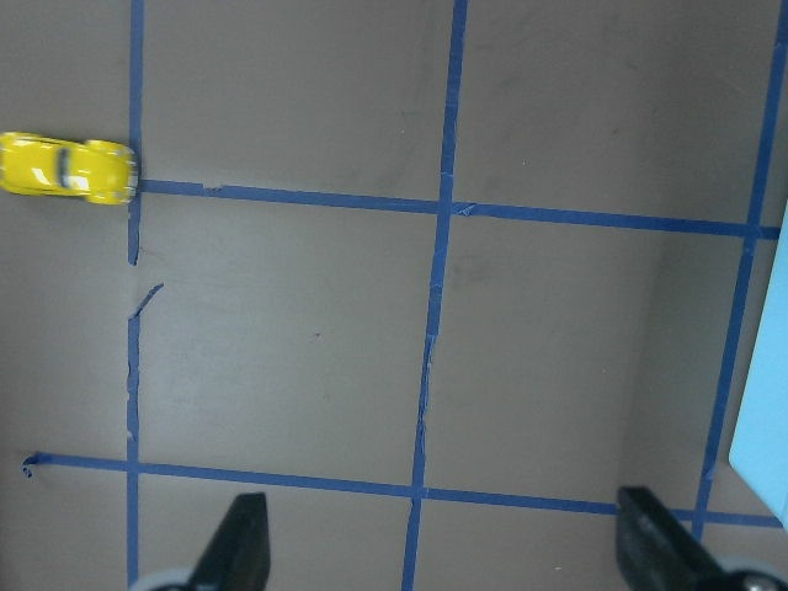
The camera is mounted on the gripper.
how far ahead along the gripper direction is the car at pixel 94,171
28.3 centimetres
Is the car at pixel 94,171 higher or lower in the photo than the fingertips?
higher
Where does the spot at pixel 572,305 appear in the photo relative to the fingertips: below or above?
above
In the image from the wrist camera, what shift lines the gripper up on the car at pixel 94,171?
left by 23.9 centimetres, then up by 12.0 centimetres
